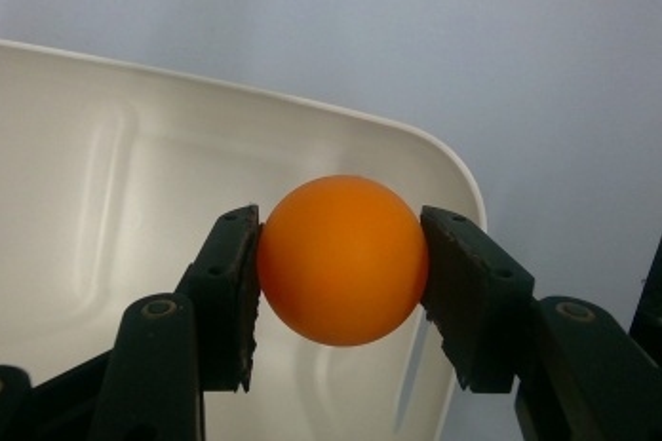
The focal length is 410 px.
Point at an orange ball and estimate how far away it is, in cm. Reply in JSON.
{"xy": [341, 253], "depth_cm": 7.6}
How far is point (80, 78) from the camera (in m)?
0.260
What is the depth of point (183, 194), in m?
0.304
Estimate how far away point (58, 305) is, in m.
0.314
